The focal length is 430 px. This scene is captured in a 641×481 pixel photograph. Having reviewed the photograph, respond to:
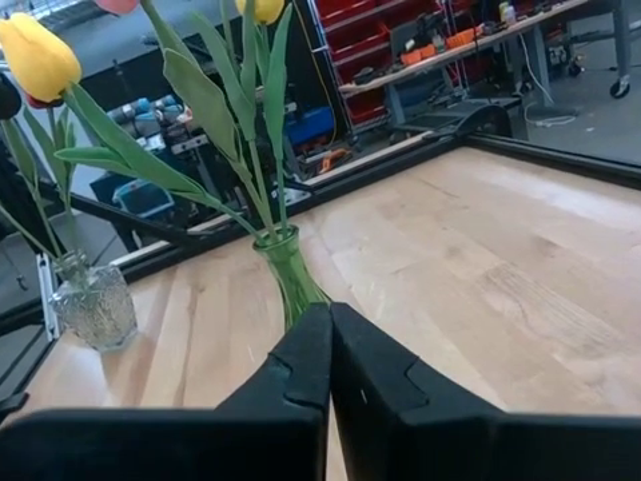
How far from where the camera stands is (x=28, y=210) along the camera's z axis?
2.126ft

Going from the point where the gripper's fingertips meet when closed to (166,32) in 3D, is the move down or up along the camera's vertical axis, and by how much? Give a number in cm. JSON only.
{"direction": "up", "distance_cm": 14.0}

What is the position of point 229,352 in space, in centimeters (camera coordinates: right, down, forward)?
(-9.4, 11.4, 43.5)

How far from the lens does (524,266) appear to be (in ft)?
1.307

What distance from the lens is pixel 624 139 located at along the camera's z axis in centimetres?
252.4

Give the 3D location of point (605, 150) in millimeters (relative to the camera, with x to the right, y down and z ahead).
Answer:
(1580, -502, 2479)

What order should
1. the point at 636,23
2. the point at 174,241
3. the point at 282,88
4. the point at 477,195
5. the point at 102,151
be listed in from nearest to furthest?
the point at 102,151 → the point at 282,88 → the point at 477,195 → the point at 174,241 → the point at 636,23

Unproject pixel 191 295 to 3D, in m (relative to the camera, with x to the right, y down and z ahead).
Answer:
(-0.182, 0.078, 0.593)

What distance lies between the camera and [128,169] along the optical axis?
0.262m

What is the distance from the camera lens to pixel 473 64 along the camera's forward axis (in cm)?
423.4

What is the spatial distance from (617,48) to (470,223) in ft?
11.927

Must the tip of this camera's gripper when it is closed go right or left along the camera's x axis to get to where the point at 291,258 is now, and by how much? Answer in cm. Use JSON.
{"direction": "left", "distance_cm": 2.5}

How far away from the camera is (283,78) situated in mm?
295

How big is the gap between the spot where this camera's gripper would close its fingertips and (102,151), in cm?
21.7

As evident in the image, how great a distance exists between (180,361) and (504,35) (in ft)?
10.626

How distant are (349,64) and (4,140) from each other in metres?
3.800

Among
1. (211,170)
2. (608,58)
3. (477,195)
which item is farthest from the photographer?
(608,58)

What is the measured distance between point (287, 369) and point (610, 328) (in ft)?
1.025

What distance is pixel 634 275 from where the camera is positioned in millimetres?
339

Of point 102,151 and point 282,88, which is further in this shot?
point 282,88

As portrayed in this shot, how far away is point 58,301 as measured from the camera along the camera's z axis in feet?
1.581

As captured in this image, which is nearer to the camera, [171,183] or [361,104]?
[171,183]

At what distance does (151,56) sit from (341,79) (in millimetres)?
1848

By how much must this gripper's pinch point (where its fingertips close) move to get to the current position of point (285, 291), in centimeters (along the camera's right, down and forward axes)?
(-3.1, 2.0, 21.9)

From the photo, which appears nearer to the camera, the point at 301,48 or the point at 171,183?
the point at 171,183

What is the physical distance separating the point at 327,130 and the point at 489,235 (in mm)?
3494

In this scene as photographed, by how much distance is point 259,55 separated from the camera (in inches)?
11.48
